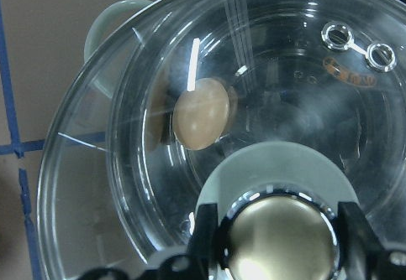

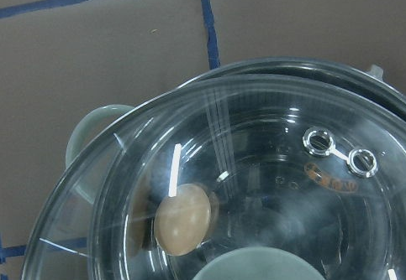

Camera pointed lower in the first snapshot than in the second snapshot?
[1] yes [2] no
1
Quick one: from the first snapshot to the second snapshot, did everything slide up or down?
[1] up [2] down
2
